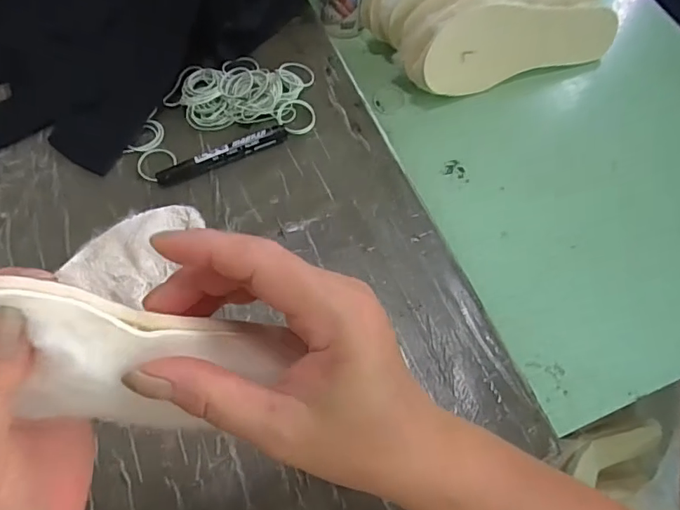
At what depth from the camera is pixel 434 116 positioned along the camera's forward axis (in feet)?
2.06

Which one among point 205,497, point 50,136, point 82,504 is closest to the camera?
point 82,504

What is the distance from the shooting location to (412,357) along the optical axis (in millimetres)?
445

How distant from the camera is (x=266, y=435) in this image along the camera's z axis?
0.605ft

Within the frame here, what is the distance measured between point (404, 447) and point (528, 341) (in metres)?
0.34

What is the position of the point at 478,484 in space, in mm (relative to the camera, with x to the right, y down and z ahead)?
(63, 104, 224)

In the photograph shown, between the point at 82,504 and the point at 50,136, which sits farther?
the point at 50,136

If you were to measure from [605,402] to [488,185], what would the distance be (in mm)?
259

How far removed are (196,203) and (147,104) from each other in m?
0.14

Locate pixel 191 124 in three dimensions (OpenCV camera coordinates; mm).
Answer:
(-166, -146, 565)

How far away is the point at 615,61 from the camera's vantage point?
2.242 feet

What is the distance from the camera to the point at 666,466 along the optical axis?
933 mm

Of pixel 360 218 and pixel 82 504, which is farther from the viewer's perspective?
pixel 360 218

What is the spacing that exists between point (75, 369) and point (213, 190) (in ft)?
1.22

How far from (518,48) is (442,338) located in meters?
0.41

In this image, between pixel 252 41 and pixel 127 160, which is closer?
pixel 127 160

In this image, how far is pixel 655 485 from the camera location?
93.5 cm

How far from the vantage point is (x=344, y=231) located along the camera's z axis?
0.50 meters

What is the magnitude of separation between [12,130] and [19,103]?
35 millimetres

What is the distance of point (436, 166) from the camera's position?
59.3 cm

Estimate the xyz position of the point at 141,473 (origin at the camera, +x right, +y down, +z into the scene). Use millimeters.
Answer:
(-161, 177, 410)

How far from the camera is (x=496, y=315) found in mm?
516

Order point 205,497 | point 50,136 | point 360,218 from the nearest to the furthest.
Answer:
point 205,497 < point 360,218 < point 50,136
